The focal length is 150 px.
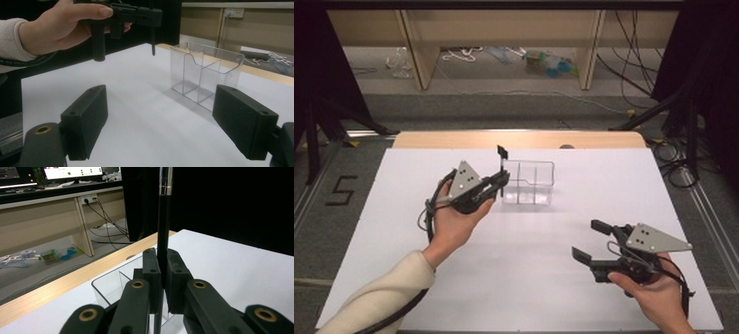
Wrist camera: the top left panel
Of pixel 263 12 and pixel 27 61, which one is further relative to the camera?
pixel 263 12

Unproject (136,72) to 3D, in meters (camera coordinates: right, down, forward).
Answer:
(-0.029, -0.036, 0.457)

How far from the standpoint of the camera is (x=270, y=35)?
1433mm

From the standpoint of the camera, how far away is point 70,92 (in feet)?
1.265

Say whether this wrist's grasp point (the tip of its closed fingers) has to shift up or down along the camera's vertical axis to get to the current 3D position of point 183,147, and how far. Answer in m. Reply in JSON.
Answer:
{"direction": "down", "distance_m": 0.089}

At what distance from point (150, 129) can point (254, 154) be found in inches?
7.98

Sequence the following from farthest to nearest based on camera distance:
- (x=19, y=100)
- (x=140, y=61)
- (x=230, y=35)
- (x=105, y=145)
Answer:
(x=230, y=35) > (x=19, y=100) > (x=140, y=61) > (x=105, y=145)

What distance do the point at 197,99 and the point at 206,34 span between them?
1.842m

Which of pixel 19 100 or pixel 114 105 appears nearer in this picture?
pixel 114 105

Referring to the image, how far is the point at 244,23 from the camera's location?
1537mm

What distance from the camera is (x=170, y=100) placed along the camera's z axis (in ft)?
1.081

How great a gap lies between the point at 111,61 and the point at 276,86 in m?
0.477

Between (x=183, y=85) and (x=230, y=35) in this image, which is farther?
(x=230, y=35)

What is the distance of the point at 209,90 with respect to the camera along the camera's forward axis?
275 mm

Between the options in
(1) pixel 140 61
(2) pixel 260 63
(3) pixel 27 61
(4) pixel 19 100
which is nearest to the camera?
(3) pixel 27 61

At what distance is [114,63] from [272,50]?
5.473 ft

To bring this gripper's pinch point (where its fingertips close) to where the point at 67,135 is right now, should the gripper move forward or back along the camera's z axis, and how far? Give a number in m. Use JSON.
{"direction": "back", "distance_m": 0.046}

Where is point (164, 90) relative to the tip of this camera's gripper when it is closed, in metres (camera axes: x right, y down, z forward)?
(0.035, 0.008, 0.252)

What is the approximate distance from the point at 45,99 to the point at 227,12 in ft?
6.036

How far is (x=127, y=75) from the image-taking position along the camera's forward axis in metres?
0.444

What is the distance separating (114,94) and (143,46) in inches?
14.33

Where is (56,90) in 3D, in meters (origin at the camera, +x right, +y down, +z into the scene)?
(-0.239, 0.016, 0.398)

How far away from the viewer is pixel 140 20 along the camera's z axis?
0.831 feet

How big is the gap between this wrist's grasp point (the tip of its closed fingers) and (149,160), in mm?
146

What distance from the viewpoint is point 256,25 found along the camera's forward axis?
1472mm

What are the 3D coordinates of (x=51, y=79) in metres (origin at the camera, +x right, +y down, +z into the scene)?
(-0.286, -0.013, 0.451)

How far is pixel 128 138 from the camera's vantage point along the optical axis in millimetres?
252
